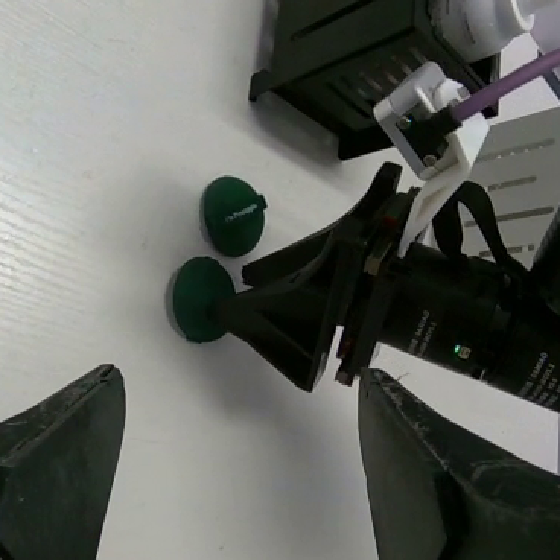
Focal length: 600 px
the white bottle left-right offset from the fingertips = right: 5.2 inches
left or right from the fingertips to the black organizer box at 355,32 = right
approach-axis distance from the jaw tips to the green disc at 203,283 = 6.4 inches
